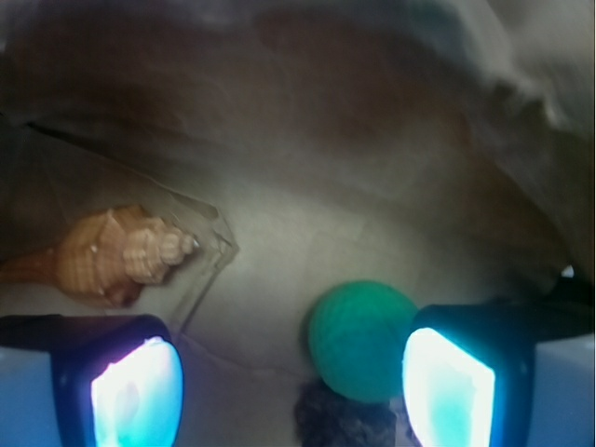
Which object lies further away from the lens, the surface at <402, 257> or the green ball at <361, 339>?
surface at <402, 257>

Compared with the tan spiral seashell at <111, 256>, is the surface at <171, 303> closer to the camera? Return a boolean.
False

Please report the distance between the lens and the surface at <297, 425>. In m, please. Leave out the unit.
0.118

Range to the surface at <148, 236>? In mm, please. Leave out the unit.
97

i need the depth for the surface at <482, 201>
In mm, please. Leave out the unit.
121

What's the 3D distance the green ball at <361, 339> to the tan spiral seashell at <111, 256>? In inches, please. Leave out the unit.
3.3

